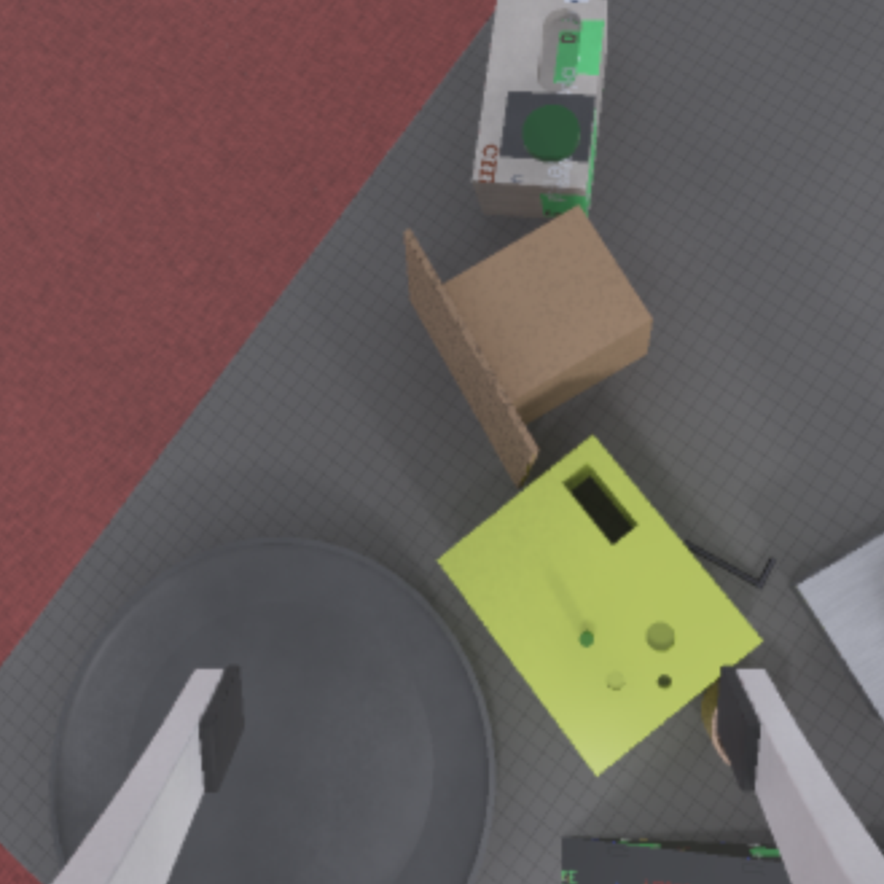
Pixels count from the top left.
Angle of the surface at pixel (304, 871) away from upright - 90 deg
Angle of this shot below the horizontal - 77 deg
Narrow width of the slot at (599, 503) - 18 millimeters
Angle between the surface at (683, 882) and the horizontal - 15 deg
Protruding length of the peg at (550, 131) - 7 millimeters
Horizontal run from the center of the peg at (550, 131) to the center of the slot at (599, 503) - 222 millimeters
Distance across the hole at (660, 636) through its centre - 15 millimeters
